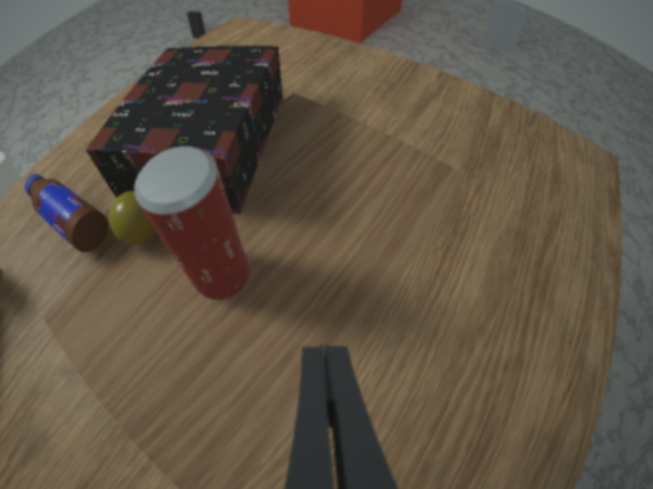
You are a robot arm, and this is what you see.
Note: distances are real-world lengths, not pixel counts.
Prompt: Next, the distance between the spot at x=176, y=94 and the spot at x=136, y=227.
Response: 14.5 centimetres

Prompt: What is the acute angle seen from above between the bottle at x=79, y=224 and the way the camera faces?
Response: 64 deg

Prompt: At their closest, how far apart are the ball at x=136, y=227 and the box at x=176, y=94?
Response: 1.1 centimetres

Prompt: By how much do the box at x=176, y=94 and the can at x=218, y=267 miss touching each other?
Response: 3.9 centimetres

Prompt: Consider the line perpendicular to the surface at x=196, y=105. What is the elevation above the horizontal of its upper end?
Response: 90 deg

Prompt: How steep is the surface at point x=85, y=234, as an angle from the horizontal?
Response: 90 deg

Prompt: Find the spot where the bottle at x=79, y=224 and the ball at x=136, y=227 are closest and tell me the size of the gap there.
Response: 1.5 centimetres

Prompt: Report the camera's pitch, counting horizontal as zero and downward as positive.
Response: 59 deg

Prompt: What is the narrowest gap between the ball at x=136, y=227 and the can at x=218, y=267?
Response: 4.8 centimetres

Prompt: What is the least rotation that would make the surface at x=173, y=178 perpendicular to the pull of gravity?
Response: 0 deg

